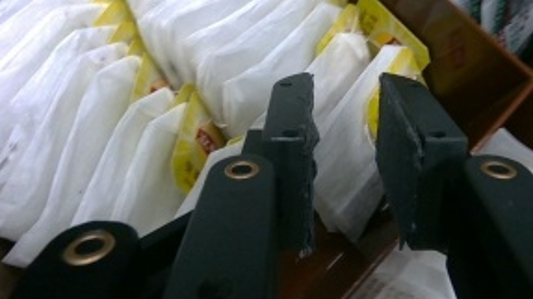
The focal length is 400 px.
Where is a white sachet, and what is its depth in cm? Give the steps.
Pixel: (351, 140)
Opposite edges: (329, 228), (393, 44)
Size in pixels = √((393 − 329)² + (228 − 44)²) = 195 px
Actual size ≈ 6.0 cm
Depth = focal length × actual size ÷ size in pixels = 400 × 6.0 ÷ 195 = 12.3 cm
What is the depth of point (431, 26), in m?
0.125
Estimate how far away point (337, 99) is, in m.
0.122
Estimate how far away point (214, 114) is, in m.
0.115
